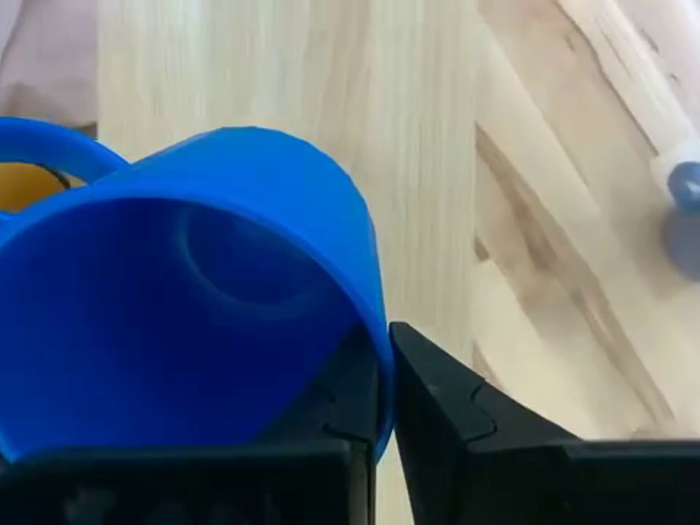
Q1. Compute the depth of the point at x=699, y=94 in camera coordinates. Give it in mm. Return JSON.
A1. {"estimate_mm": 352}

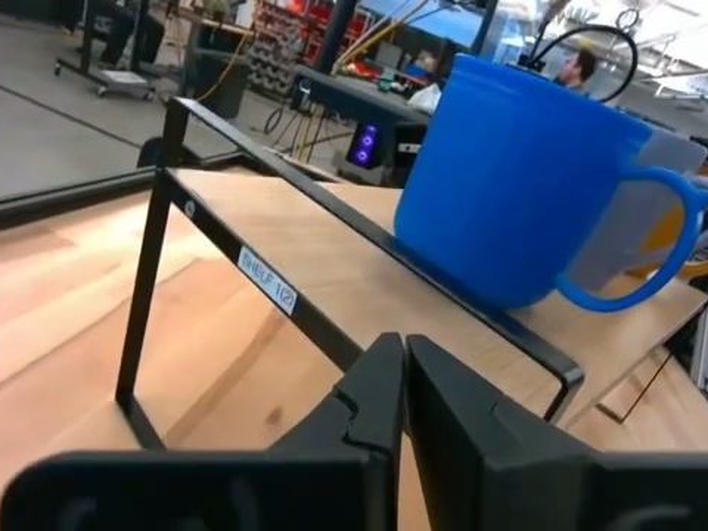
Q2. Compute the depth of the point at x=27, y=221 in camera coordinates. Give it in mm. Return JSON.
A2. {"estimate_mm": 428}

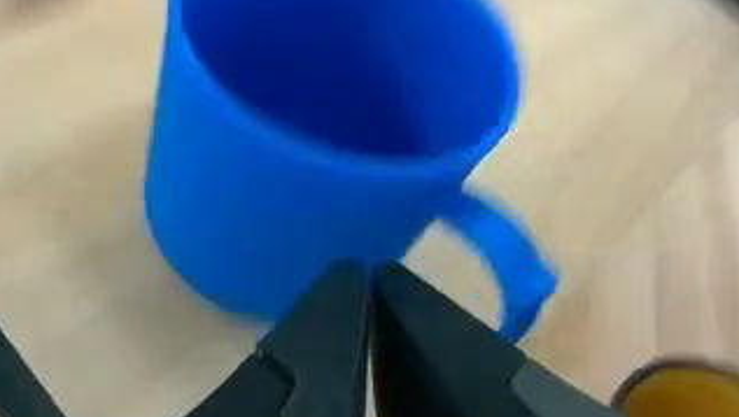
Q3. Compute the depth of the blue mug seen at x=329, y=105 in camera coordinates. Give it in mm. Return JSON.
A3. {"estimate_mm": 247}

